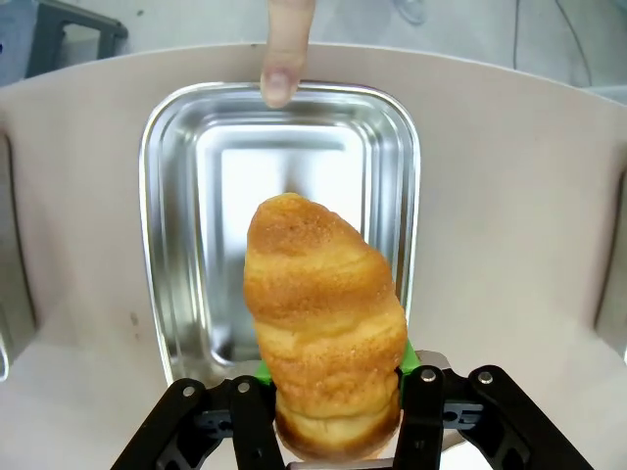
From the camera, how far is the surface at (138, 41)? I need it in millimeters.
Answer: 968 millimetres
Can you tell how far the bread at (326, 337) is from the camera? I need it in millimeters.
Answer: 99 millimetres
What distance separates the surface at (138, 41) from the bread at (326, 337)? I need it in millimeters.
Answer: 1264 millimetres
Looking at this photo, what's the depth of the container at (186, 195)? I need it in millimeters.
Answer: 195 millimetres
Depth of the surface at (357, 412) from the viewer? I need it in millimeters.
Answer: 97 millimetres
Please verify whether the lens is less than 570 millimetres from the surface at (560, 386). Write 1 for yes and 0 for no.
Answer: 1
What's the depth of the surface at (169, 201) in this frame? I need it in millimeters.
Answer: 176 millimetres
